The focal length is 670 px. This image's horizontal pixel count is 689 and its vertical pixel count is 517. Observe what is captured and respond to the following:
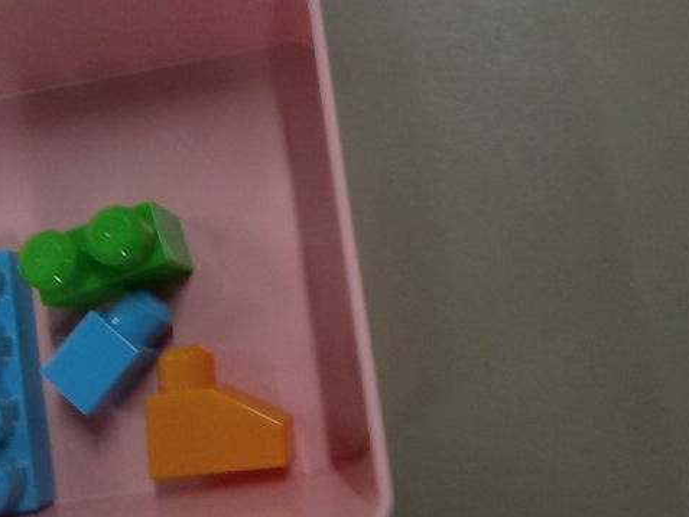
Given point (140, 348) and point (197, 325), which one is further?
point (197, 325)

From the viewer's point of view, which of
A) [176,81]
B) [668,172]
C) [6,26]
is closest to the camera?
[6,26]

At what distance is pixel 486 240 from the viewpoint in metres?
0.334

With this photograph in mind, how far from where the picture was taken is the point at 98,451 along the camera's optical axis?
0.338m

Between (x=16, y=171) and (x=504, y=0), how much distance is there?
277 millimetres

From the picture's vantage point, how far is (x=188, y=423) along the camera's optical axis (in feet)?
1.003

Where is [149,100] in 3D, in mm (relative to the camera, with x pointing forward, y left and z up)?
(359, 105, 86)

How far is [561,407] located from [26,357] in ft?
0.862

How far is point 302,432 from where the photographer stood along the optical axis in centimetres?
33.0

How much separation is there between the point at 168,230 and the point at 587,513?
0.238m

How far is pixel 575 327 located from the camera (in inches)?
12.82

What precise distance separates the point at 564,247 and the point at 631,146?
0.062 m

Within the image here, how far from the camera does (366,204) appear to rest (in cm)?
34.2

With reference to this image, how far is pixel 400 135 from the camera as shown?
0.345 metres

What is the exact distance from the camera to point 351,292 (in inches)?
9.33

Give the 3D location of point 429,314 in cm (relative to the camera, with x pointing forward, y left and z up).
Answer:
(33.2, -4.2, -2.8)

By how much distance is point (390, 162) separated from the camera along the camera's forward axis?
0.344m

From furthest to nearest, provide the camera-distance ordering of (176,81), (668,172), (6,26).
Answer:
1. (176,81)
2. (668,172)
3. (6,26)

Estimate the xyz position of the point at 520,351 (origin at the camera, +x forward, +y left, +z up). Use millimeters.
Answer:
(326, -86, -45)

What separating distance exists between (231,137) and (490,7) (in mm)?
153

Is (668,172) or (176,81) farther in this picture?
(176,81)

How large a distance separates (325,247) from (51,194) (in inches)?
5.96
